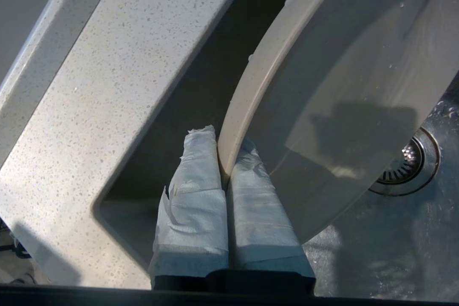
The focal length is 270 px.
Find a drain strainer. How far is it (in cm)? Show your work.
Location: (408, 173)
Opposite edges: (390, 195), (436, 141)
Apparent size = sqrt((436 - 390)^2 + (195 - 141)^2) = 71 px
True size: about 9.7 cm
Distance = focal length * true size / apparent size = 270 * 9.7 / 71 = 36.9 cm
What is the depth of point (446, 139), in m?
0.377
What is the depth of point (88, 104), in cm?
33.4
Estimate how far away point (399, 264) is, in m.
0.385
